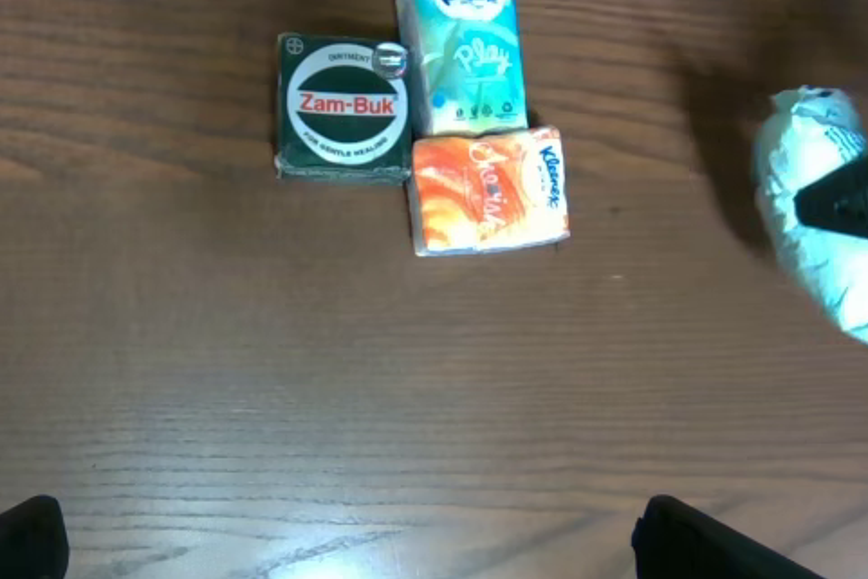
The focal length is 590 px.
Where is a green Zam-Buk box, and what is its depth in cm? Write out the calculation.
Location: (345, 127)
Edge pixels: (343, 180), (345, 38)
Apparent span = sqrt((345 - 343)**2 + (180 - 38)**2) = 142 px
Physical span ~ 6.5 cm
Depth = focal length * physical span / apparent span = 590 * 6.5 / 142 = 27.0 cm
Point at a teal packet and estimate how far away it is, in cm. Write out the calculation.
Location: (457, 31)
Edge pixels: (411, 69), (520, 58)
Apparent span = sqrt((520 - 411)**2 + (69 - 58)**2) = 110 px
Physical span ~ 5.1 cm
Depth = focal length * physical span / apparent span = 590 * 5.1 / 110 = 27.4 cm
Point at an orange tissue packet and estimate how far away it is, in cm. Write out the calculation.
Location: (484, 190)
Edge pixels: (411, 199), (563, 185)
Apparent span = sqrt((563 - 411)**2 + (199 - 185)**2) = 153 px
Physical span ~ 7.3 cm
Depth = focal length * physical span / apparent span = 590 * 7.3 / 153 = 28.2 cm
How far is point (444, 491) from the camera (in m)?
0.306
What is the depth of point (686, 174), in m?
0.317
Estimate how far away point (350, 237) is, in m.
0.296
